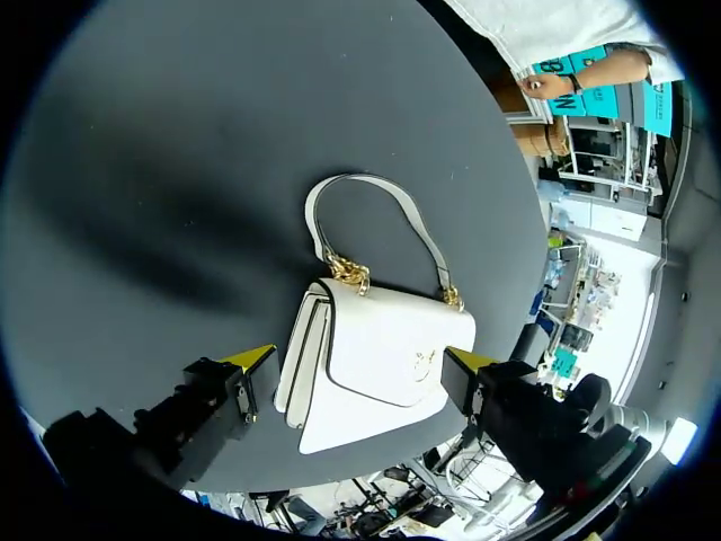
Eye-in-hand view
Query: The bag @ [379, 361] is how far from the camera?
Result: about 16.2 centimeters
Query: Pixel [276, 301] is how far from the camera?
Result: about 16.8 centimeters
Query: Pixel [500, 225] is how far from the camera?
Result: about 33.8 centimeters
Query: Pixel [386, 303] is how far from the camera?
Result: about 17.3 centimeters
